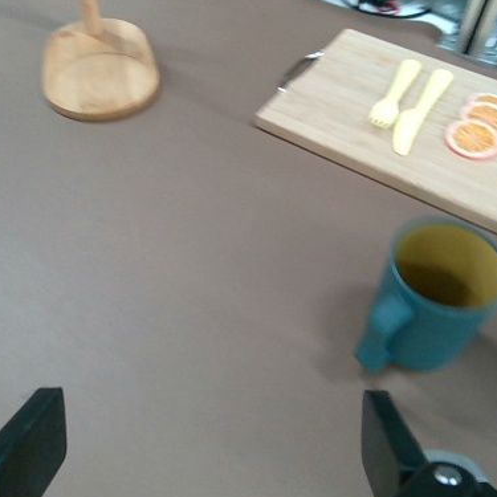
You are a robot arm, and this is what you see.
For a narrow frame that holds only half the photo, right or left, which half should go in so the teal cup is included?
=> right
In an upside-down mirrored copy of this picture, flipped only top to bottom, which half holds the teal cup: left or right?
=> right
